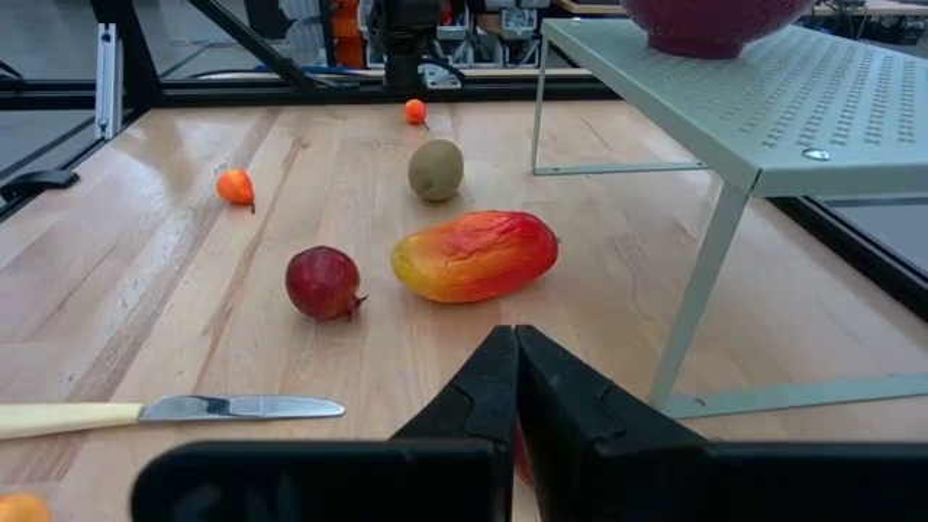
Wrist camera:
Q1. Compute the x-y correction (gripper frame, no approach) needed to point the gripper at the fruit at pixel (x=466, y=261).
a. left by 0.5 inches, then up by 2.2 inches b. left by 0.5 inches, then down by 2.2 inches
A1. b.

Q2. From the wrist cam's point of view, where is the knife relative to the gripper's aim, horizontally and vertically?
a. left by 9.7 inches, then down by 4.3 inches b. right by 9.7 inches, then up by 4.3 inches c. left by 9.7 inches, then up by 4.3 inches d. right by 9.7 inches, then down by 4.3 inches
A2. a.

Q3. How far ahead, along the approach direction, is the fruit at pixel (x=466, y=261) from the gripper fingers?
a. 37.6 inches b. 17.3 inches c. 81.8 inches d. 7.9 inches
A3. d.

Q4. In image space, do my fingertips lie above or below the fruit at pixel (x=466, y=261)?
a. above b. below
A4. b.

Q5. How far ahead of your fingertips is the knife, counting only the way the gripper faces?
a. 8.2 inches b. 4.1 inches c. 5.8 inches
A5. b.

